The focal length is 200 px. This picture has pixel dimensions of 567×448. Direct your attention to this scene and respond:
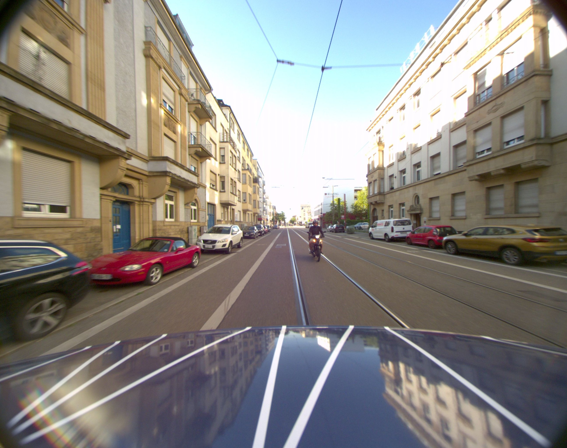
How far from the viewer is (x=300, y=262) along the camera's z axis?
855cm

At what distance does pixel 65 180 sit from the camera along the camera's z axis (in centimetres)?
667

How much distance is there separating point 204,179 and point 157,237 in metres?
8.39

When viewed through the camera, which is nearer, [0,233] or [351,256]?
[0,233]

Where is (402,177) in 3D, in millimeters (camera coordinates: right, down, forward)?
(13126, -5430, 22100)

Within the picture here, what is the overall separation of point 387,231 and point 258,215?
37.0 metres

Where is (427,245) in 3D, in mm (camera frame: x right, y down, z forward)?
(9065, 1227, 12667)

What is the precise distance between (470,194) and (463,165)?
8.17 ft

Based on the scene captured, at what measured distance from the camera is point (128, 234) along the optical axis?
9.93 meters

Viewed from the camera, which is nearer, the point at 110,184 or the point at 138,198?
the point at 110,184

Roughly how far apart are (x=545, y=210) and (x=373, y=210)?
19748 mm

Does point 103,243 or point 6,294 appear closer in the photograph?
point 6,294

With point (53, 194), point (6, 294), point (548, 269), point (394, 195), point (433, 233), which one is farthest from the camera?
point (394, 195)

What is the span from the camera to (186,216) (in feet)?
48.4

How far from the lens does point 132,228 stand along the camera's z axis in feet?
32.6

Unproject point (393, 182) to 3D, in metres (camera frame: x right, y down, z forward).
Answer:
(13.20, -5.30, 24.19)

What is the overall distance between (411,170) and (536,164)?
35.8 feet

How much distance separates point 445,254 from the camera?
10911 millimetres

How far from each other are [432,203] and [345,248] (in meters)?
10.5

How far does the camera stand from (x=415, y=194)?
1945cm

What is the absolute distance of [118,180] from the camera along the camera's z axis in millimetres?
7825

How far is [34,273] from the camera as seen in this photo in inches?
118

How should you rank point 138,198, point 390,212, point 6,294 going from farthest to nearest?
point 390,212
point 138,198
point 6,294
